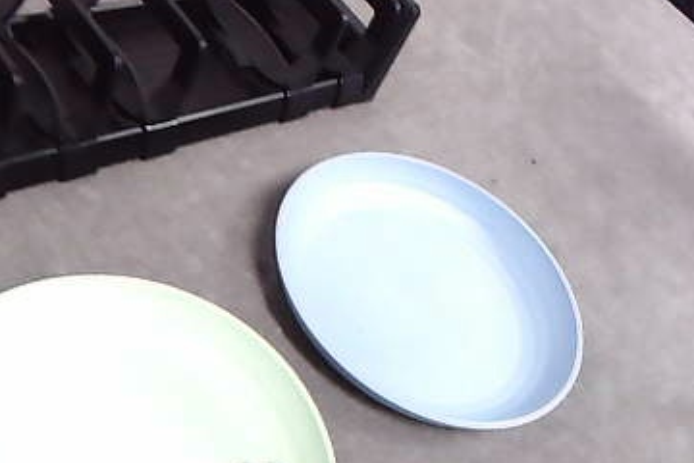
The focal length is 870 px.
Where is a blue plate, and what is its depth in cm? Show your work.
Position in the image: (430, 290)
Endpoints: (286, 192), (567, 393)
Apparent span = sqrt((567 - 286)^2 + (393 - 192)^2) = 345 px
Real span: about 20.2 cm
Distance = focal length * real span / apparent span = 870 * 20.2 / 345 = 50.9 cm
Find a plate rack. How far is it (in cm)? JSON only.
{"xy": [43, 51], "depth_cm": 52.4}
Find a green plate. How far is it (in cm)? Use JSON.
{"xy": [103, 456], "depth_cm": 40.1}
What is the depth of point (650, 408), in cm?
55.0
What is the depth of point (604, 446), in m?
0.517
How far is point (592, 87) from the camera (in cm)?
75.6
